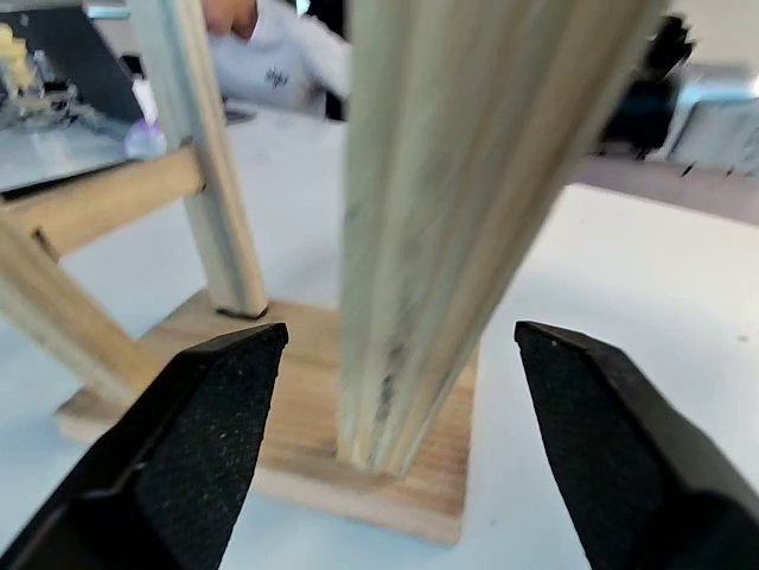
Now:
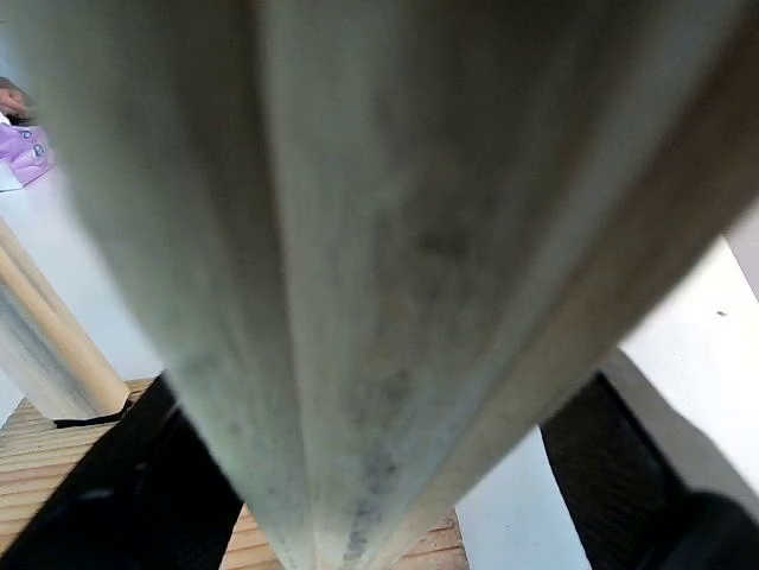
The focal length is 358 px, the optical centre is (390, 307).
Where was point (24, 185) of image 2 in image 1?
hidden
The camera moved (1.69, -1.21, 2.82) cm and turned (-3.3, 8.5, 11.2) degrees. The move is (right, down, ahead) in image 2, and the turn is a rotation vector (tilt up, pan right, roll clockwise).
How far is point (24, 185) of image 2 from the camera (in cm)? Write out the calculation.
Match in image 1: hidden, so can't triangulate
Depth by eye ≈ 52.0 cm
